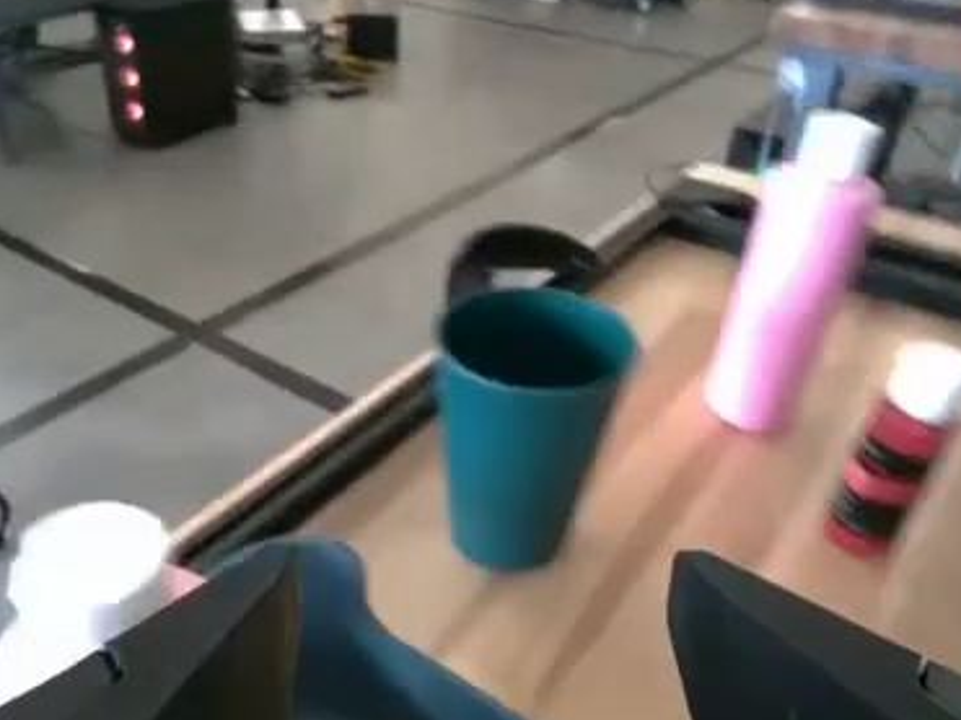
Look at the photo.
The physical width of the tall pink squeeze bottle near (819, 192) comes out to 2 inches.
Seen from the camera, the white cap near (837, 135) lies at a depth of 15 inches.
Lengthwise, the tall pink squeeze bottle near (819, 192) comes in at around 7 inches.
